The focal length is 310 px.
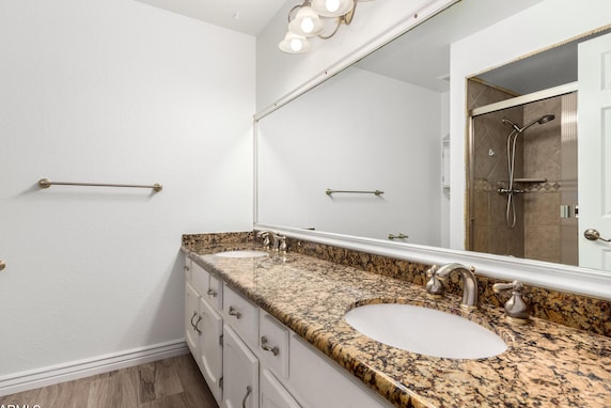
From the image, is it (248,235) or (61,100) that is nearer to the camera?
(61,100)

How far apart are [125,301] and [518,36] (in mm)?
2332

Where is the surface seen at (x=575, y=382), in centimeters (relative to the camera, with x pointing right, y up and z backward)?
(43, -29, -49)

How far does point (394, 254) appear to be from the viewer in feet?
3.89

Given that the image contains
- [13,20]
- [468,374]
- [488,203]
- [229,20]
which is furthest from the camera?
[229,20]

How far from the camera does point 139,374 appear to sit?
1.87m

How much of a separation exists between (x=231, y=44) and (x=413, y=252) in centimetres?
204

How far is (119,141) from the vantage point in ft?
6.34

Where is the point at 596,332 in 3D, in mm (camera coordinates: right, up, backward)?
(627, -277, -658)

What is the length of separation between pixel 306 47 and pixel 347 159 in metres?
0.64

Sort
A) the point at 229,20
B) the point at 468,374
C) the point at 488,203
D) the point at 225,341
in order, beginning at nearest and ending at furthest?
the point at 468,374
the point at 488,203
the point at 225,341
the point at 229,20

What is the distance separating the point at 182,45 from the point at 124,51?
0.37 m

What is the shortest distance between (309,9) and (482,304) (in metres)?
1.42

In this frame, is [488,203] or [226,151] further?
[226,151]

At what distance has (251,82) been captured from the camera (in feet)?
7.78

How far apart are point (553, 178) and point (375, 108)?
0.77 m

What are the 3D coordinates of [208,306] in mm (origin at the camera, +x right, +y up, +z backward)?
(-474, -500, -1513)

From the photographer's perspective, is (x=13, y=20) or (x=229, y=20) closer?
(x=13, y=20)

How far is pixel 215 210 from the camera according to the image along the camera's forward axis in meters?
2.25

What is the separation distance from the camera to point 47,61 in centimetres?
175

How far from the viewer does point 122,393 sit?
1690mm

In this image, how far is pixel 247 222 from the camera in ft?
7.82

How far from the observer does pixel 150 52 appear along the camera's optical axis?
2.02 meters
